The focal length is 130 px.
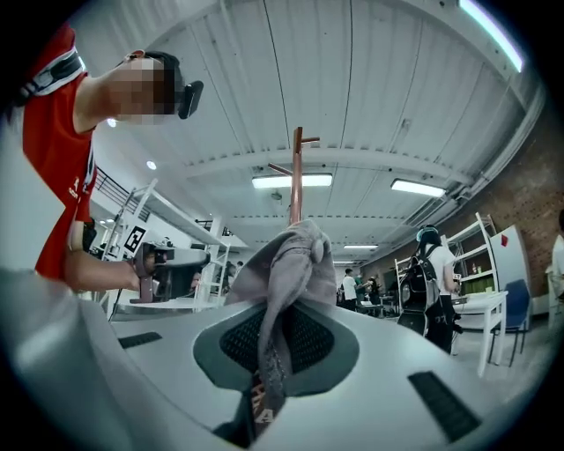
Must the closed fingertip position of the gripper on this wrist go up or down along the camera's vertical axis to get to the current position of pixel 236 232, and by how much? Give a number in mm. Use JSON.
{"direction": "down", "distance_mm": 215}

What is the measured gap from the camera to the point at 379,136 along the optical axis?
134.2cm

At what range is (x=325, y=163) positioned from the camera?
1890mm

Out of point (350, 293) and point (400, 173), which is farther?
point (350, 293)

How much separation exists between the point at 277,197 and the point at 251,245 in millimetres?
3329

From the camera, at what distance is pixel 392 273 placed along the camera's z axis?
4.004 m

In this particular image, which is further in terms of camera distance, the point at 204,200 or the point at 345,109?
the point at 204,200

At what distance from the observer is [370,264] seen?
16.221ft

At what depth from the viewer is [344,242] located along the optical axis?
4561 mm

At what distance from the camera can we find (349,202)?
2.690 metres

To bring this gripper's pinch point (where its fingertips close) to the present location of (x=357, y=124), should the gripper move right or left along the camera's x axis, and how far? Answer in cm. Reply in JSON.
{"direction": "right", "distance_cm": 91.9}

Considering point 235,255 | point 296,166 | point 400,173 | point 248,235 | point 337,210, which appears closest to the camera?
point 296,166

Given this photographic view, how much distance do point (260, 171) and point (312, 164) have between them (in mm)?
859

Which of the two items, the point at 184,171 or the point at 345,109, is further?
the point at 184,171

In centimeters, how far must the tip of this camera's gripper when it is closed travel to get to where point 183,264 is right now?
20.7

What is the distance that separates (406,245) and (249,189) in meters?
5.279

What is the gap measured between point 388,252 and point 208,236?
620.2 centimetres

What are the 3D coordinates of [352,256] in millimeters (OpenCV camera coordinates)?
(2724, 1243, 4840)

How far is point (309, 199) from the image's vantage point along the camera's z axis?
9.019 feet

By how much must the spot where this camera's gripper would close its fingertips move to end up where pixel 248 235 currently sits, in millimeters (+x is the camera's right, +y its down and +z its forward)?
(-1219, 313, 4490)

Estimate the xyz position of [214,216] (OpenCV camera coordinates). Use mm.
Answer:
(-1714, -227, 3129)

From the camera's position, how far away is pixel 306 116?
4.297ft

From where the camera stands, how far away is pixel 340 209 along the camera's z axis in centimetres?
296.0

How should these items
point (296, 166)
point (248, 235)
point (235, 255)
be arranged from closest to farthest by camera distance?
point (296, 166)
point (248, 235)
point (235, 255)

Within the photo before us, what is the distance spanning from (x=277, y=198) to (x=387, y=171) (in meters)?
1.931

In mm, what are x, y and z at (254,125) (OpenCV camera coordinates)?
(-366, -1276, 1451)

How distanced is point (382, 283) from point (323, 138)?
5846 millimetres
